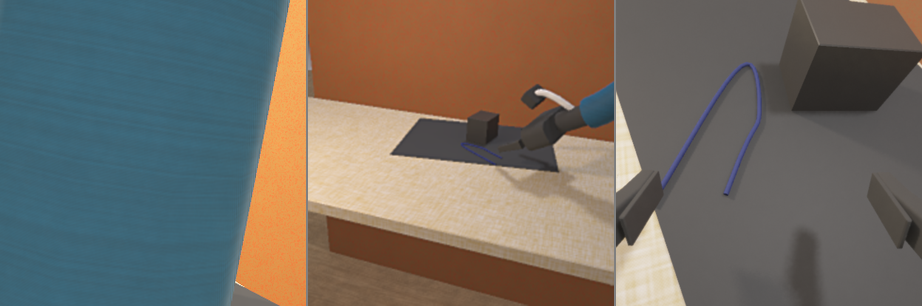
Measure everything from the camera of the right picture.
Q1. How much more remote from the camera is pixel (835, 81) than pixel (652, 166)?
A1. 0.028 metres

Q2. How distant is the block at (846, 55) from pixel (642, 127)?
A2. 0.160 metres

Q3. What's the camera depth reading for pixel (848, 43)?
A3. 0.175 metres

